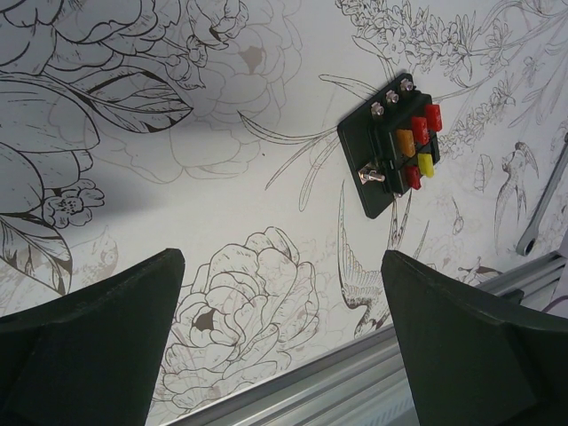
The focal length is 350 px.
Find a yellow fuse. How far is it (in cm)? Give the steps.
Pixel: (424, 159)
Opposite edges: (426, 153), (426, 176)
Apparent size = 176 - 153 = 23 px
Physical size ~ 1.7 cm
Distance from the camera = focal length * physical size / apparent size = 350 * 1.7 / 23 = 25.9 cm
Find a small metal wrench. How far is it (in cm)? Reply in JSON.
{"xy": [525, 244], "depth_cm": 48.5}
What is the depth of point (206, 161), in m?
0.180
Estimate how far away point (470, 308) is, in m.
0.082
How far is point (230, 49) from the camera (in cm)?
16.7
